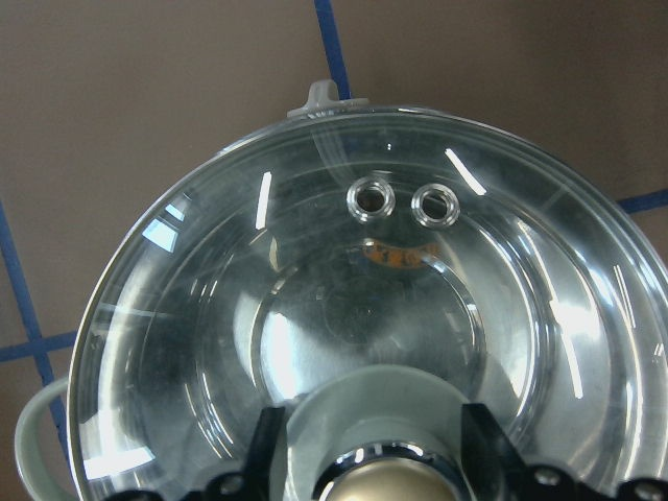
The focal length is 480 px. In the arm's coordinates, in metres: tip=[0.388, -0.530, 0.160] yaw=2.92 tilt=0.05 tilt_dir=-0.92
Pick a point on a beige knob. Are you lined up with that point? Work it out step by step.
Beige knob: at (395, 479)
Going straight down, the gripper lands at: (373, 428)
Offset right in the picture ≈ 0.005 m
Offset up in the picture ≈ -0.002 m
Picture right, in the arm's axes = (cos(yaw), sin(yaw)) = (cos(2.92), sin(2.92)) = (-0.976, 0.220)
Picture up, in the arm's axes = (-sin(yaw), cos(yaw)) = (-0.220, -0.976)
Move = offset right × picture right + offset up × picture up = 0.005 × (-0.976, 0.220) + (-0.002) × (-0.220, -0.976) = (-0.004, 0.003) m
Target = tip + move = (0.388, -0.530) + (-0.004, 0.003) = (0.384, -0.527) m
Distance to move = √((-0.004)² + 0.003²) = 0.005 m
Lined up (within 0.02 m)? 0.005 < 0.02, so yes
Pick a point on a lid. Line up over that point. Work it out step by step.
Lid: at (341, 242)
Going straight down, the gripper lands at: (373, 428)
Offset right in the picture ≈ -0.014 m
Offset up in the picture ≈ 0.057 m
Picture right, in the arm's axes = (cos(yaw), sin(yaw)) = (cos(2.92), sin(2.92)) = (-0.976, 0.220)
Picture up, in the arm's axes = (-sin(yaw), cos(yaw)) = (-0.220, -0.976)
Move = offset right × picture right + offset up × picture up = -0.014 × (-0.976, 0.220) + 0.057 × (-0.220, -0.976) = (0.001, -0.059) m
Target = tip + move = (0.388, -0.530) + (0.001, -0.059) = (0.389, -0.589) m
Distance to move = √(0.001² + (-0.059)²) = 0.059 m
Lined up before moving (within 0.02 m)? 0.059 ≥ 0.02, so no
